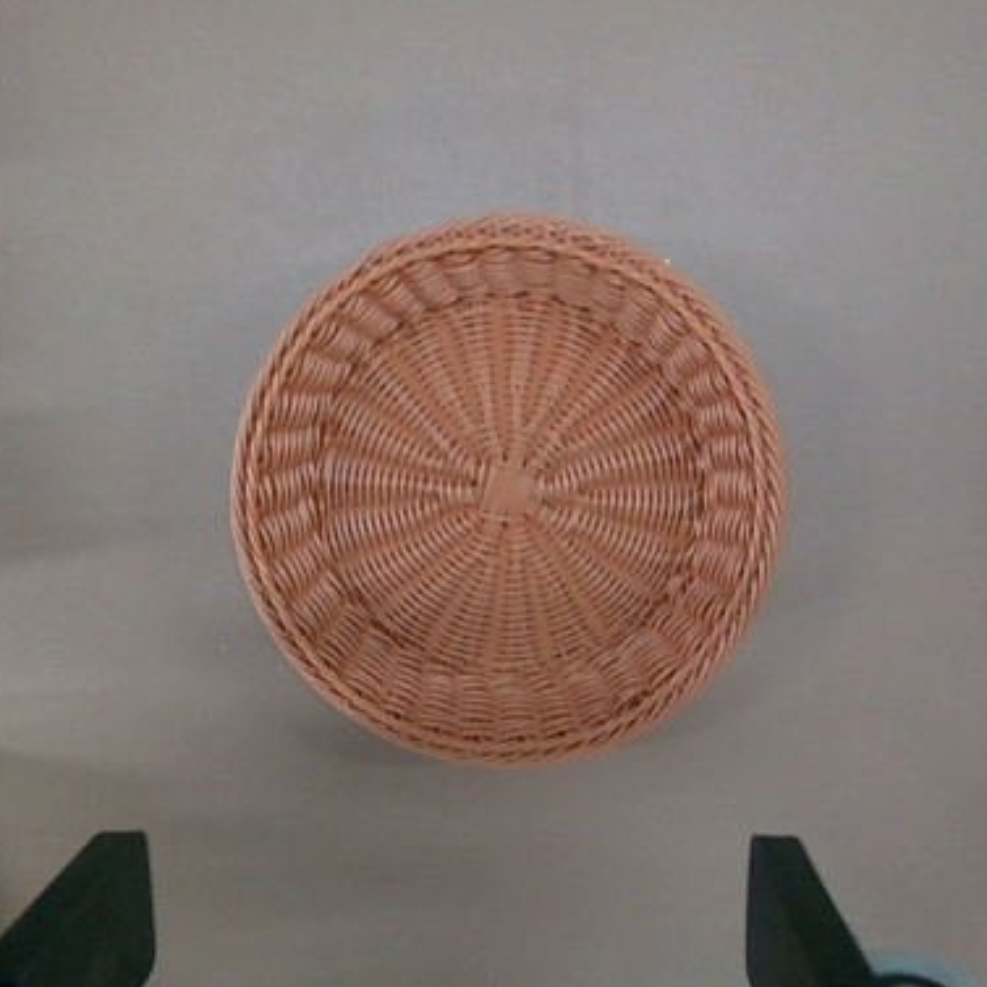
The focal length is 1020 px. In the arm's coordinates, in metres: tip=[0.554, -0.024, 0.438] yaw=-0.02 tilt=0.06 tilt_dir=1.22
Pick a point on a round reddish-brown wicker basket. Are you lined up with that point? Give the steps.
Round reddish-brown wicker basket: pixel (506, 490)
Going straight down, the gripper lands at: (493, 537)
Error right in the picture ≈ 0.008 m
Error up in the picture ≈ 0.026 m
Picture right, in the arm's axes = (cos(yaw), sin(yaw)) = (cos(-0.02), sin(-0.02)) = (1.000, -0.020)
Picture up, in the arm's axes = (-sin(yaw), cos(yaw)) = (0.020, 1.000)
Move = error right * picture right + error up * picture up = 0.008 * (1.000, -0.020) + 0.026 * (0.020, 1.000) = (0.009, 0.026) m
New position = tip + move = (0.554, -0.024) + (0.009, 0.026) = (0.563, 0.002) m
Distance to move = sqrt(0.009^2 + 0.026^2) = 0.028 m
Lined up (within 0.02 m)? 0.028 >= 0.02, so no
